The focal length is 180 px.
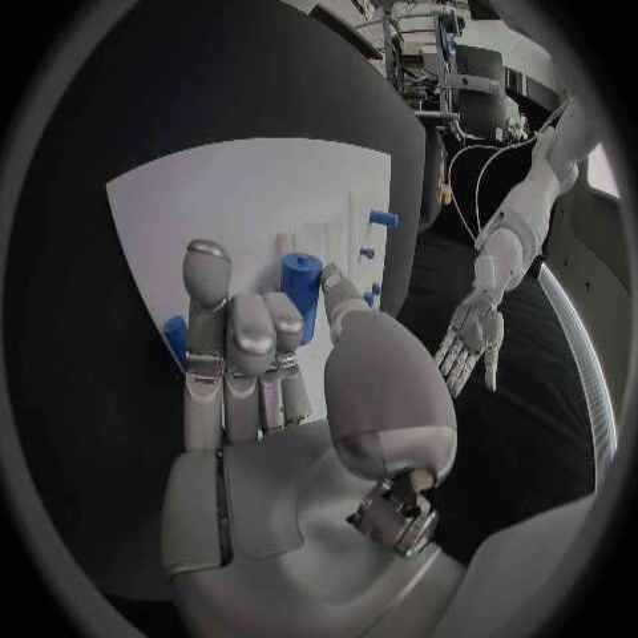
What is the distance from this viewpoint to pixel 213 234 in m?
0.105

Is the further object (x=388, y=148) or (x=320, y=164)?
(x=388, y=148)

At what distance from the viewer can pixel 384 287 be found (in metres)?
0.422

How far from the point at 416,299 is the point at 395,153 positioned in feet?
4.215

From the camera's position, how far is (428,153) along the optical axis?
901 millimetres

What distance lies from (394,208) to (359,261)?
176 mm

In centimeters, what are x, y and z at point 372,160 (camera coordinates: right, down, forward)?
(8.9, -19.3, 22.2)

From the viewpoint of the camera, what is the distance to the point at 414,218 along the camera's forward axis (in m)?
0.503

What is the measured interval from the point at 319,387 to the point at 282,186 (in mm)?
242

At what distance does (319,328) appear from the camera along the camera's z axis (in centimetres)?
23.6

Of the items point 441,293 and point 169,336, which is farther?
point 441,293

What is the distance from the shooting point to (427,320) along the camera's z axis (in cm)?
117.3

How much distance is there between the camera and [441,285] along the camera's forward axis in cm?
146.8

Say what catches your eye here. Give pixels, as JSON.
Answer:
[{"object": "blue cylinder", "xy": [302, 291]}]

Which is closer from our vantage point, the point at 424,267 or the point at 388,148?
the point at 388,148

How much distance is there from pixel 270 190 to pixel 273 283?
0.065m

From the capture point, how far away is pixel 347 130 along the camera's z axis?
6.64 inches

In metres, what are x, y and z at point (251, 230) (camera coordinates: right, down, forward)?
(-0.048, -0.055, 0.126)
